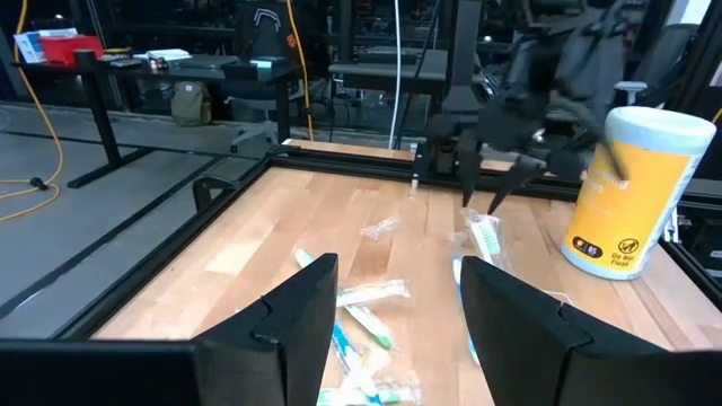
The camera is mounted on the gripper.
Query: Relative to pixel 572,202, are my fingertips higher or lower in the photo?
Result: lower
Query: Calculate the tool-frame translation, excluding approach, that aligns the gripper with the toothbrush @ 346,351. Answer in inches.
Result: left by 1.1 in and down by 8.5 in
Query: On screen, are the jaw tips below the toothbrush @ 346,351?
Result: no
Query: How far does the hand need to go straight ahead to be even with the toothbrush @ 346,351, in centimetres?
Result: 20.9 cm
